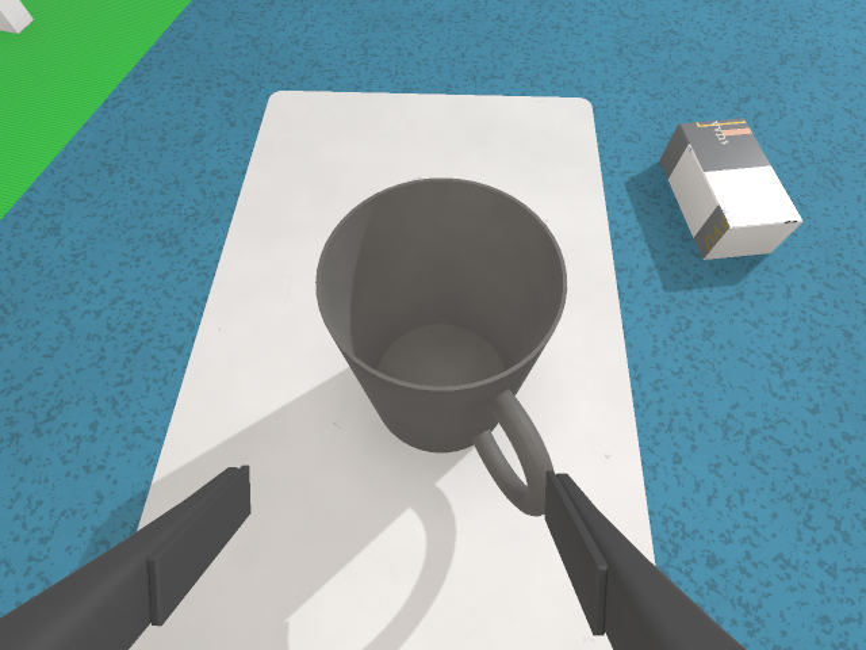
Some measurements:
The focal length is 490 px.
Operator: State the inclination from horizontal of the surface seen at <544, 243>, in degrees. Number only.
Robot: 86
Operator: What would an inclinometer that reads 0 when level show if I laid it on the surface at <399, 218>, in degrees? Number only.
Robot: 87
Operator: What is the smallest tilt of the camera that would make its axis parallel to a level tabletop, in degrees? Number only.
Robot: 63
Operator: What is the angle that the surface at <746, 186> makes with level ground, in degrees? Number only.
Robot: 0
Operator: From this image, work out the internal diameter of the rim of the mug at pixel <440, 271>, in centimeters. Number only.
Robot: 8.5
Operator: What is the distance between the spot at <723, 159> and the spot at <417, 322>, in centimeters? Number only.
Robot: 21.6
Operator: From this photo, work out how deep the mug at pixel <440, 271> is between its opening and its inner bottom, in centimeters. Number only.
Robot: 11.1
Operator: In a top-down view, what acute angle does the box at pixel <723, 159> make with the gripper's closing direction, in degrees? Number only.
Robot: 83
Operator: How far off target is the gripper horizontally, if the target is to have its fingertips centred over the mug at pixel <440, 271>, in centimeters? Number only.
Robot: 7.8
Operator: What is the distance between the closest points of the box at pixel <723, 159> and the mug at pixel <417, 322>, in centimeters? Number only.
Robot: 14.5
